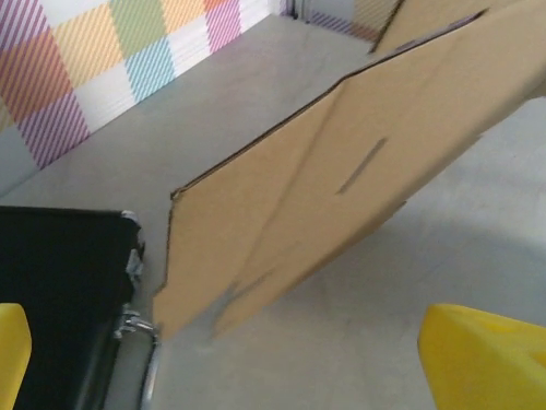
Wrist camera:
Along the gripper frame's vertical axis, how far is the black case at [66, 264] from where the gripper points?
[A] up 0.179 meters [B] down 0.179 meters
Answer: B
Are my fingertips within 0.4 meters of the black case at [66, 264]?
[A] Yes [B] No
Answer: A
